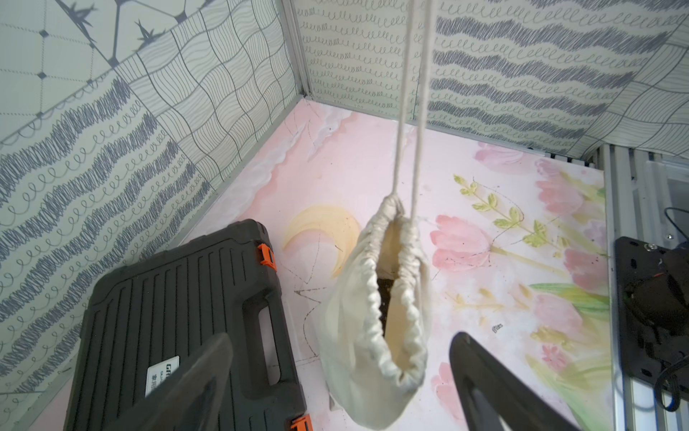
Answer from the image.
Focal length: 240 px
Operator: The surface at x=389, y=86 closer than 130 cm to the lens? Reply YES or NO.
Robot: YES
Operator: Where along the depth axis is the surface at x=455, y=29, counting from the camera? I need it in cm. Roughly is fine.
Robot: 47 cm
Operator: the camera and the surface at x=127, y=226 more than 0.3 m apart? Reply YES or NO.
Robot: YES
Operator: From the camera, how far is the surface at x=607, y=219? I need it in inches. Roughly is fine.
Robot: 16 in
